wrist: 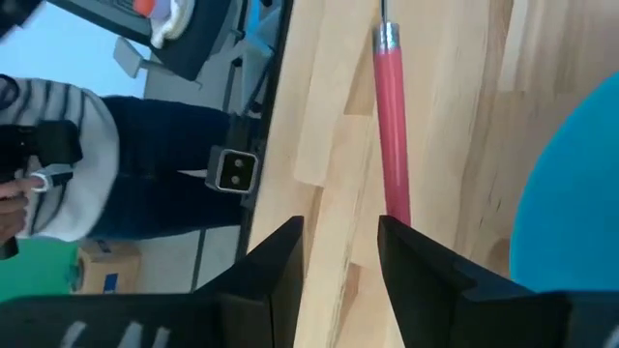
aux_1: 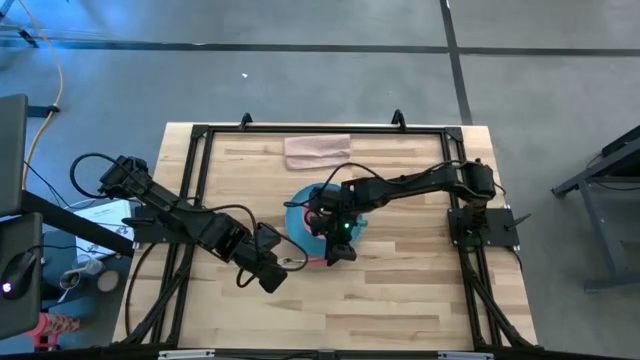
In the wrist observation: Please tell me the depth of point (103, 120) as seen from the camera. 612 mm
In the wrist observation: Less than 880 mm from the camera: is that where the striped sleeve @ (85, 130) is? yes
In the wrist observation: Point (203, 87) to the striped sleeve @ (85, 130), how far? 1527 mm
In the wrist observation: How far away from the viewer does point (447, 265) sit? 70 mm
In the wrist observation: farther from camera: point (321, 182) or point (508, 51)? point (321, 182)
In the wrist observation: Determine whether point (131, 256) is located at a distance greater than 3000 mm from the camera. no
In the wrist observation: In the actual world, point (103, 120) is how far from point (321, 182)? 534 mm
